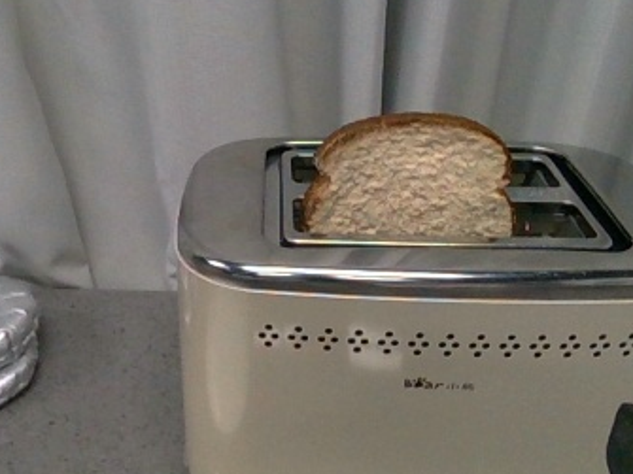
What depth would a depth sensor at the camera report for the beige toaster @ (444,357)? Use centimeters. 34.7 centimeters.
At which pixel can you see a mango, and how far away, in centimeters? Not visible.
What's the distance between the surface at (274,318) and the surface at (473,114)? Use centimeters. 33.5 centimeters.
Give a pixel on the bread, and its distance along the optical axis in centimeters. (412,178), 35.2 centimeters
Work out how far the surface at (121,359) is from the camera's viewpoint. Use centimeters. 54.1 centimeters.
